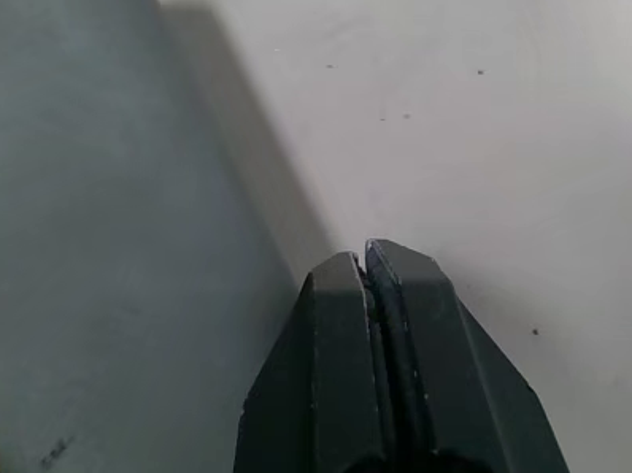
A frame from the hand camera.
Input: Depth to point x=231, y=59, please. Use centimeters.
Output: About 12.7 cm
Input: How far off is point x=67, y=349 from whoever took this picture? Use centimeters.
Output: About 8.6 cm
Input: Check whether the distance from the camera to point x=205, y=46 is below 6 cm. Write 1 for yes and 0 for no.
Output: 0
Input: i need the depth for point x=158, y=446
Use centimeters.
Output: About 8.3 cm
